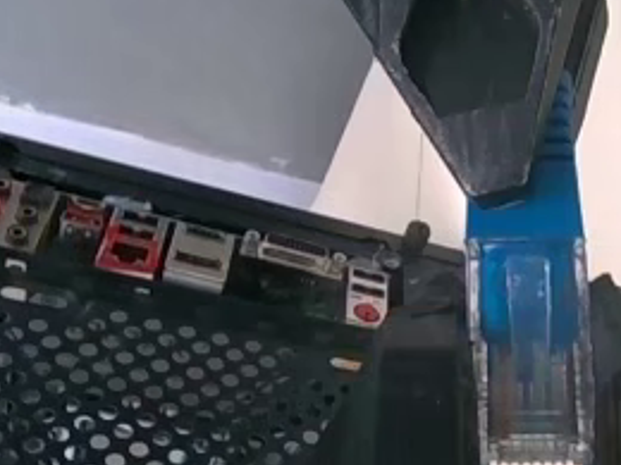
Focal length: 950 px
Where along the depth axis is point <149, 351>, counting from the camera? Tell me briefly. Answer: Around 298 millimeters.
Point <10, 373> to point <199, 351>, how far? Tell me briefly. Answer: Estimated: 55 millimeters.
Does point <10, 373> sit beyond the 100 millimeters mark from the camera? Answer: Yep
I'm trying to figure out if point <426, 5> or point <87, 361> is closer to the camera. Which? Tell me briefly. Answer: Point <426, 5>.
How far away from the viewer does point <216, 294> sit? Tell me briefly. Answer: Looks like 324 millimeters.
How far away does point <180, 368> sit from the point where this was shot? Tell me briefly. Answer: About 293 millimeters from the camera.
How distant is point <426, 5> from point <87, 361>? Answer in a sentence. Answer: They're about 215 millimeters apart.
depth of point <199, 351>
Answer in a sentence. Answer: That's 302 millimeters.
